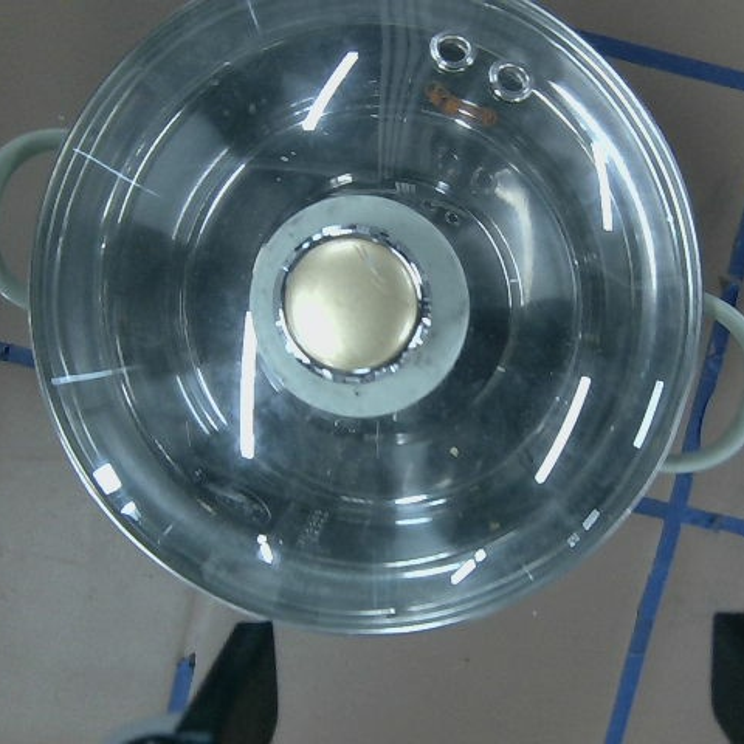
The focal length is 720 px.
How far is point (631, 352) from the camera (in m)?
0.278
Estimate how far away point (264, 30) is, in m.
0.266
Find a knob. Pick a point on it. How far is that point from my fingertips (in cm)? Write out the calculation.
Where the fingertips would meet: at (490, 636), depth ~ 16.0 cm
Knob: at (349, 304), depth ~ 20.1 cm
Forward = object depth - fingertip depth = 20.1 - 16.0 = 4.1 cm
Right of the fingertips ~ -3.7 cm
Down from the fingertips ~ -7.8 cm
Distance = sqrt(forward**2 + right**2 + down**2) = sqrt(4.1**2 + (-3.7)**2 + (-7.8)**2) = 9.6 cm
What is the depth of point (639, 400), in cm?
27.3
